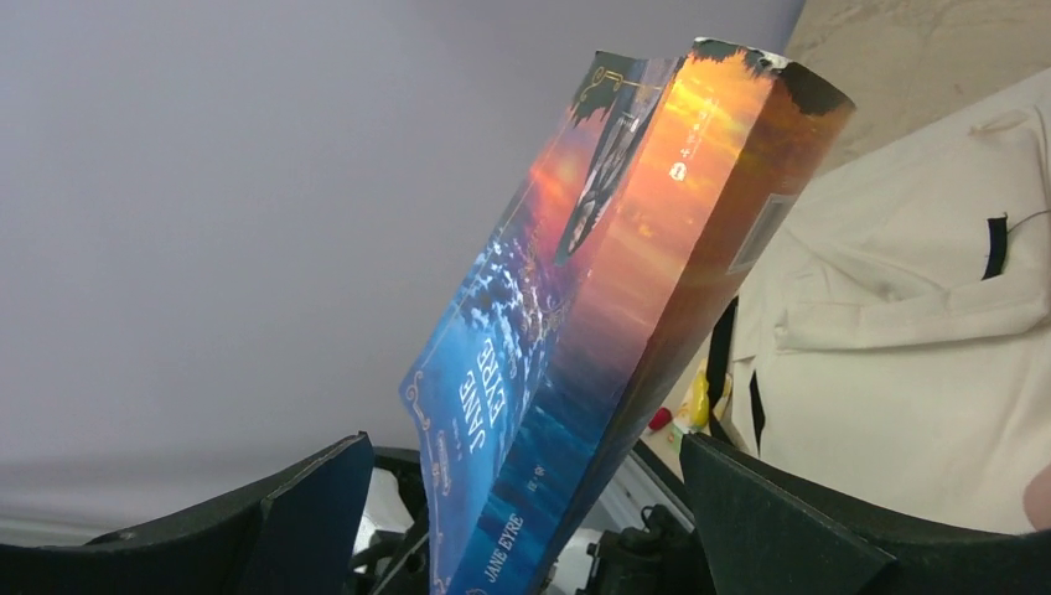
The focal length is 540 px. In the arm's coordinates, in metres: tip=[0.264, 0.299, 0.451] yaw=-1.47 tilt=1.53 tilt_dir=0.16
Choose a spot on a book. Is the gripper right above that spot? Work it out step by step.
Book: pixel (673, 167)
Spot straight below the gripper: (553, 444)
Offset right in the picture: about 0.073 m
Offset up in the picture: about 0.030 m
Picture right, in the arm's axes = (cos(yaw), sin(yaw)) = (cos(-1.47), sin(-1.47)) = (0.101, -0.995)
Picture up, in the arm's axes = (-sin(yaw), cos(yaw)) = (0.995, 0.101)
Move = offset right * picture right + offset up * picture up = 0.073 * (0.101, -0.995) + 0.030 * (0.995, 0.101) = (0.037, -0.070) m
New position = tip + move = (0.264, 0.299) + (0.037, -0.070) = (0.301, 0.229) m
Distance to move = sqrt(0.037^2 + (-0.070)^2) = 0.079 m
Lined up (within 0.02 m)? 0.079 >= 0.02, so no
